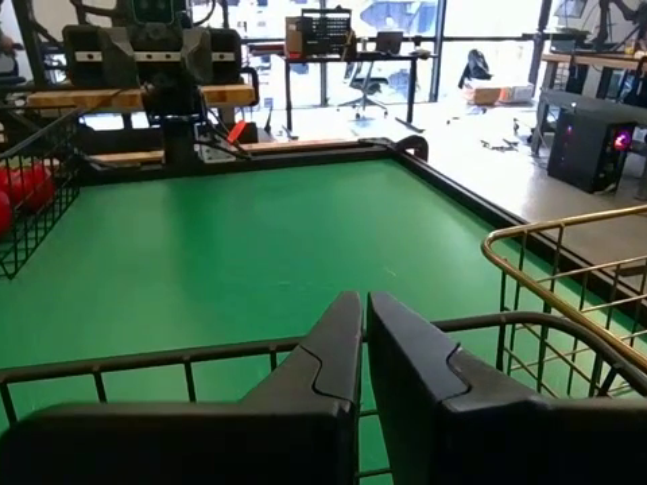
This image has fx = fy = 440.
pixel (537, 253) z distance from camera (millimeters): 471
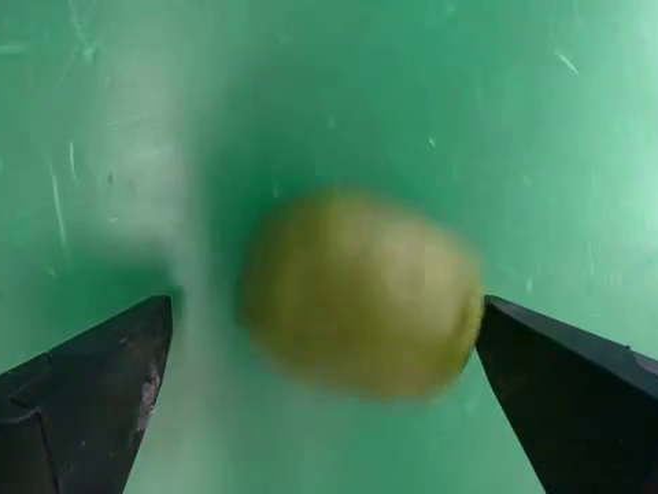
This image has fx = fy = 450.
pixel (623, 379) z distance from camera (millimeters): 69
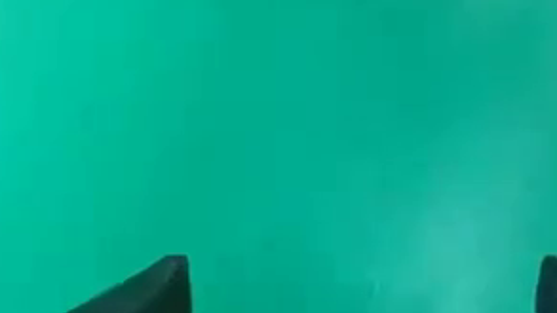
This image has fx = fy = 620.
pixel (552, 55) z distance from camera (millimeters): 277
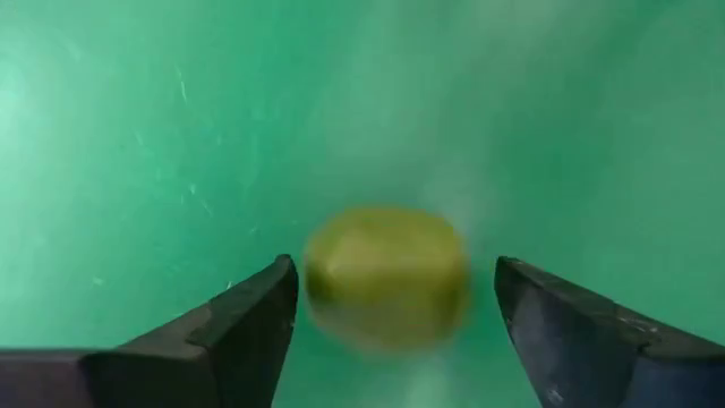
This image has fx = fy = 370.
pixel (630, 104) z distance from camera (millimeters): 139
